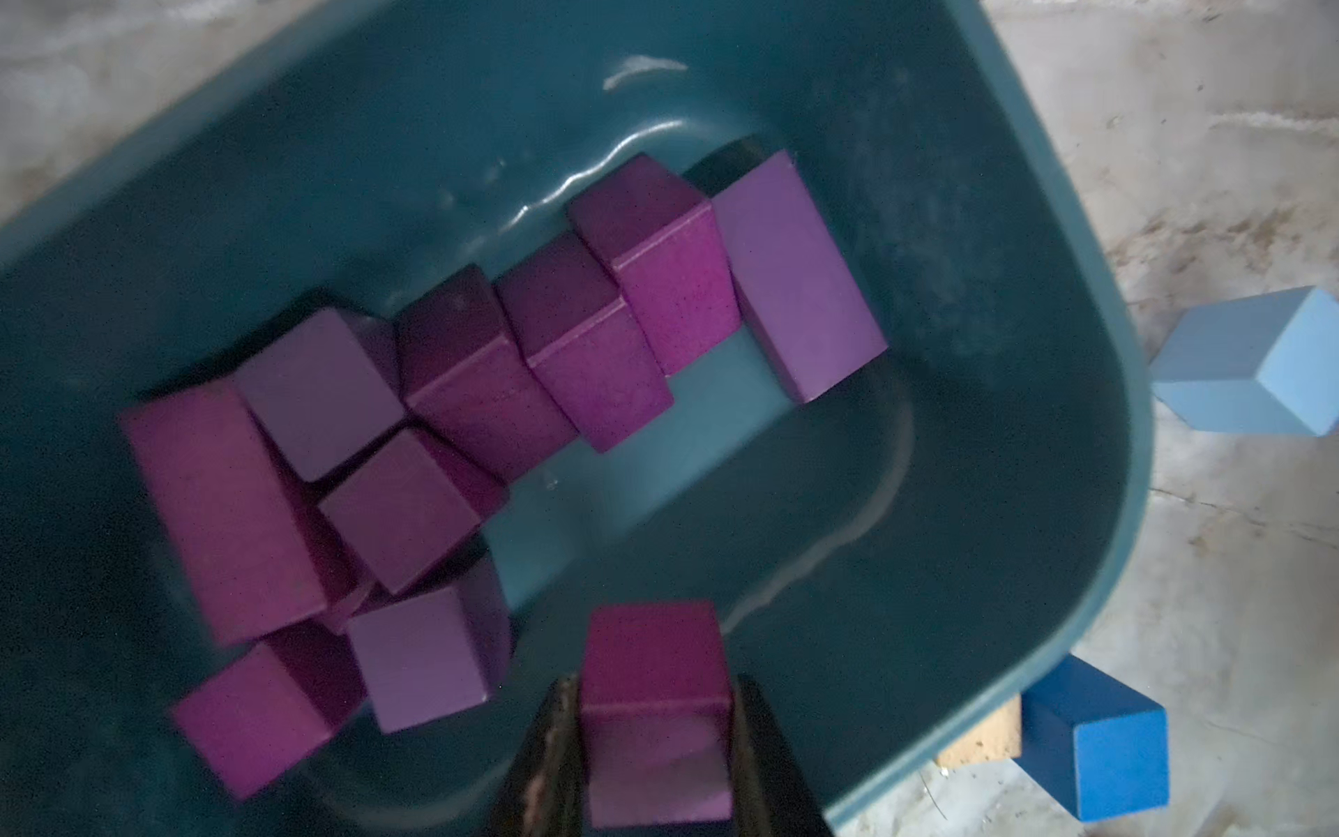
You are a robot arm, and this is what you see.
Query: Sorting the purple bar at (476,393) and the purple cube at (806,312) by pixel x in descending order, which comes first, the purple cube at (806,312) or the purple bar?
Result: The purple cube
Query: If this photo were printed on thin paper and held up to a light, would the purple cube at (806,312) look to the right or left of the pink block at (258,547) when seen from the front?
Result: Right
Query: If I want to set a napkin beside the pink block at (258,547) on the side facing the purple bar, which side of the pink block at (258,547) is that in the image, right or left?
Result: Right
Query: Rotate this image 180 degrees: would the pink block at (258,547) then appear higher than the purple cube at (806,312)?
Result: Yes
